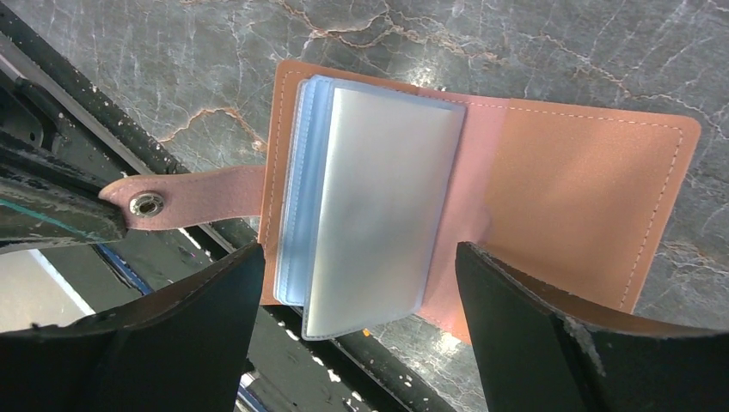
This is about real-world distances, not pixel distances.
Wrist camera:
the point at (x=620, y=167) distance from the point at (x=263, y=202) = 12.7 centimetres
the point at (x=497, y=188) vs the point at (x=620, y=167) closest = The point at (x=620, y=167)
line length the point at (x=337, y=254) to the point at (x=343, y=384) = 11.0 centimetres
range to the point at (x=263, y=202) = 13.8 centimetres
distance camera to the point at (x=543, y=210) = 14.0 centimetres
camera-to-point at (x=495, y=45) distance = 15.2 centimetres
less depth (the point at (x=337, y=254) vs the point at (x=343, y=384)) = The point at (x=337, y=254)
